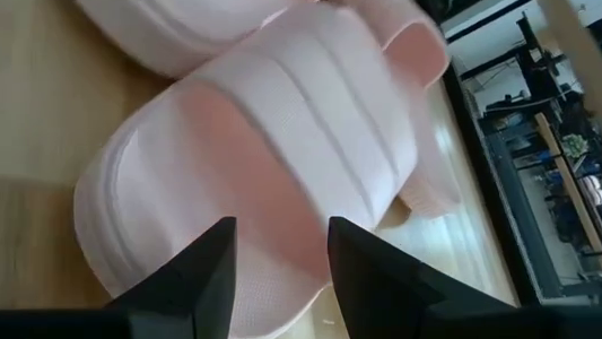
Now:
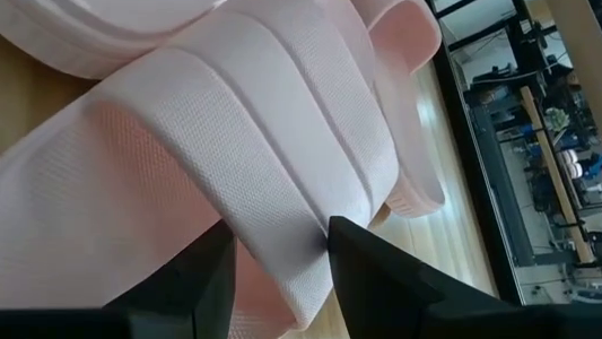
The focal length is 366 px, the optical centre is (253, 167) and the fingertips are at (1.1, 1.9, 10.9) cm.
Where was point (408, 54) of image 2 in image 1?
[420, 72]
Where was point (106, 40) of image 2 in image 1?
[190, 44]
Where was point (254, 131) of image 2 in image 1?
[309, 113]
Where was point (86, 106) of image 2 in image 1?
[179, 89]
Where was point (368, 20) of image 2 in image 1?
[383, 41]
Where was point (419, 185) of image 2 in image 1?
[436, 186]
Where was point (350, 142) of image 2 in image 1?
[379, 123]
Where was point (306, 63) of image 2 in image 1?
[344, 64]
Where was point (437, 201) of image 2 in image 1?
[453, 200]
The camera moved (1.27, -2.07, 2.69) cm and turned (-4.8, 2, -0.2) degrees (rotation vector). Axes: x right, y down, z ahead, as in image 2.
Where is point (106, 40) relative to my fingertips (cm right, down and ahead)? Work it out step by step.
In image 1: (190, 44)
Lens distortion: small
With the camera's turn undone = (190, 44) rotated by (4.8, -2, 0.2) degrees = (175, 8)
Parallax in x = 175 - 106 = 69 px
Pixels from centre = 175 - 253 = -78 px
Depth = (focal length * move right - pixels from centre * move ahead) / parallax = (366 * 1.27 - (-78) * 2.69) / 69 = (464.82 - (-209.82)) / 69 = 674.64 / 69 = 9.8 cm
Right of the camera = (x - centre x) * depth / focal length = (106 - 253) * 9.8 / 366 = -3.9 cm
Down from the camera = (y - centre y) * depth / focal length = (40 - 167) * 9.8 / 366 = -3.4 cm
From the fingertips = (right, down, depth) - fingertips = (-3.9, -3.4, 9.8) - (1.1, 1.9, 10.9) = (-5.0, -5.3, -1.1) cm
Between the fingers? no
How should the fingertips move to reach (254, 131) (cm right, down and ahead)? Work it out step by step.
In image 1: (309, 113)
Lens distortion: small
With the camera's turn undone = (309, 113) rotated by (4.8, -2, 0.2) degrees = (297, 82)
Parallax in y = 82 - 131 = -49 px
Pixels from centre = 82 - 167 = -85 px
Depth = (focal length * move down - pixels from centre * move ahead) / parallax = (366 * (-2.07) - (-85) * 2.69) / (-49) = (-757.62 - (-228.65)) / (-49) = -528.97 / (-49) = 10.8 cm
Right of the camera = (x - centre x) * depth / focal length = (254 - 253) * 10.8 / 366 = 0.0 cm
Down from the camera = (y - centre y) * depth / focal length = (131 - 167) * 10.8 / 366 = -1.1 cm
From the fingertips = (right, down, depth) - fingertips = (0.0, -1.1, 10.8) - (1.1, 1.9, 10.9) = (-1.1, -3.0, -0.1) cm
Between the fingers? no
